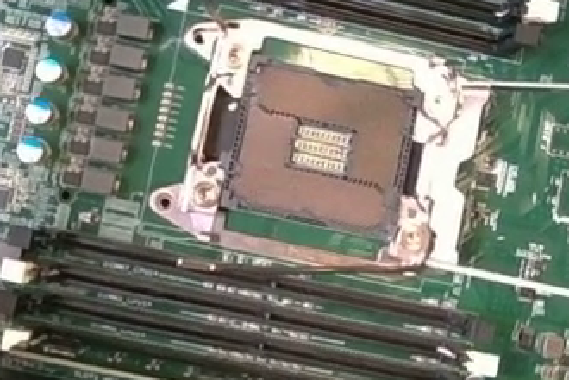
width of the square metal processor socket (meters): 0.06
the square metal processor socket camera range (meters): 0.23
